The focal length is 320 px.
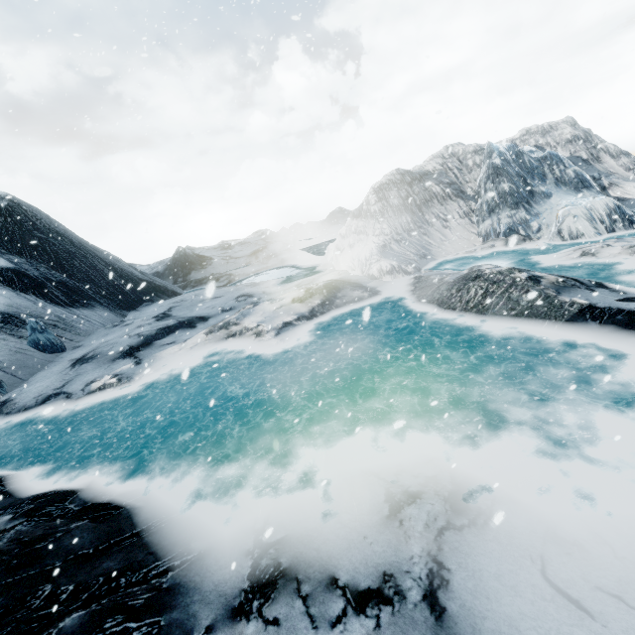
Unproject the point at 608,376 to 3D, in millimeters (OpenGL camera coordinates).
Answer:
(5467, -1108, -5961)

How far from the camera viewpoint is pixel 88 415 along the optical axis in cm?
1014

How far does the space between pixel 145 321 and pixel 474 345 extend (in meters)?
17.0

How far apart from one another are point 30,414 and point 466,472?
13706 mm

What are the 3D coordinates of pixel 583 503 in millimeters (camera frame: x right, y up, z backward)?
(3335, -2329, -3975)

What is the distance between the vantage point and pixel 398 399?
6965 mm

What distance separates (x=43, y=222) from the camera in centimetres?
2322

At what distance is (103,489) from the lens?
628 centimetres

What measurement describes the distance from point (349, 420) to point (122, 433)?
639 centimetres

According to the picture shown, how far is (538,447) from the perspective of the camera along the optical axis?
493 centimetres

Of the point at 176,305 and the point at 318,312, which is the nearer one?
the point at 318,312

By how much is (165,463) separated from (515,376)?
25.4ft

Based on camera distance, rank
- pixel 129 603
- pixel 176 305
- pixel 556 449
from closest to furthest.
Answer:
1. pixel 129 603
2. pixel 556 449
3. pixel 176 305

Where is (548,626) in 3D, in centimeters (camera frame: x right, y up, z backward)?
(211, -283, -290)

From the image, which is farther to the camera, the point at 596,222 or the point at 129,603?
the point at 596,222

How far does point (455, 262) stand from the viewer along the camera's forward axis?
16078 millimetres

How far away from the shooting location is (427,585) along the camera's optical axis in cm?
334

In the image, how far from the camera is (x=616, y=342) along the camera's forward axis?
6594mm

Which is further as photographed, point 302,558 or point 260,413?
point 260,413

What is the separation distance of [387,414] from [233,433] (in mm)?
3552

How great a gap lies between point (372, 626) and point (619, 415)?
5001 mm

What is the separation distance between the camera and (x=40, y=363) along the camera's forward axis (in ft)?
50.8

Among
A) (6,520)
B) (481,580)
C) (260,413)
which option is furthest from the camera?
(260,413)
